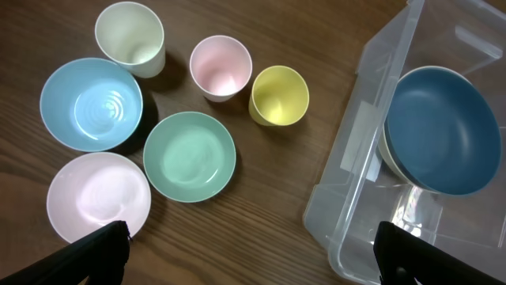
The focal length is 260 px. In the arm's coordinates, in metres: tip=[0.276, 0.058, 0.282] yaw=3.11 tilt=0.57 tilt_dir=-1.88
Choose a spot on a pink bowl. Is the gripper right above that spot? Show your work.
Pink bowl: pixel (99, 194)
Spot straight below the gripper: (218, 183)
Offset right in the picture ≈ -0.163 m
Offset up in the picture ≈ -0.017 m
Picture right, in the arm's axes = (cos(yaw), sin(yaw)) = (cos(3.11), sin(3.11)) = (-1.000, 0.032)
Picture up, in the arm's axes = (-sin(yaw), cos(yaw)) = (-0.032, -1.000)
Move = offset right * picture right + offset up * picture up = -0.163 * (-1.000, 0.032) + (-0.017) * (-0.032, -1.000) = (0.164, 0.012) m
Target = tip + move = (0.276, 0.058) + (0.164, 0.012) = (0.440, 0.070) m
Distance to move = sqrt(0.164^2 + 0.012^2) = 0.164 m
Lined up (within 0.02 m)? 0.164 >= 0.02, so no
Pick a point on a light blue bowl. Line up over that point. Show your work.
Light blue bowl: pixel (92, 96)
Spot straight below the gripper: (218, 183)
Offset right in the picture ≈ -0.179 m
Offset up in the picture ≈ 0.120 m
Picture right, in the arm's axes = (cos(yaw), sin(yaw)) = (cos(3.11), sin(3.11)) = (-1.000, 0.032)
Picture up, in the arm's axes = (-sin(yaw), cos(yaw)) = (-0.032, -1.000)
Move = offset right * picture right + offset up * picture up = -0.179 * (-1.000, 0.032) + 0.120 * (-0.032, -1.000) = (0.175, -0.126) m
Target = tip + move = (0.276, 0.058) + (0.175, -0.126) = (0.451, -0.068) m
Distance to move = sqrt(0.175^2 + (-0.126)^2) = 0.216 m
Lined up already (within 0.02 m)? 0.216 >= 0.02, so no
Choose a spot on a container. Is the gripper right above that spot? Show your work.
Container: pixel (445, 32)
Spot straight below the gripper: (218, 183)
Offset right in the picture ≈ 0.325 m
Offset up in the picture ≈ 0.225 m
Picture right, in the arm's axes = (cos(yaw), sin(yaw)) = (cos(3.11), sin(3.11)) = (-1.000, 0.032)
Picture up, in the arm's axes = (-sin(yaw), cos(yaw)) = (-0.032, -1.000)
Move = offset right * picture right + offset up * picture up = 0.325 * (-1.000, 0.032) + 0.225 * (-0.032, -1.000) = (-0.332, -0.215) m
Target = tip + move = (0.276, 0.058) + (-0.332, -0.215) = (-0.056, -0.157) m
Distance to move = sqrt((-0.332)^2 + (-0.215)^2) = 0.396 m
Lined up (within 0.02 m)? 0.396 >= 0.02, so no
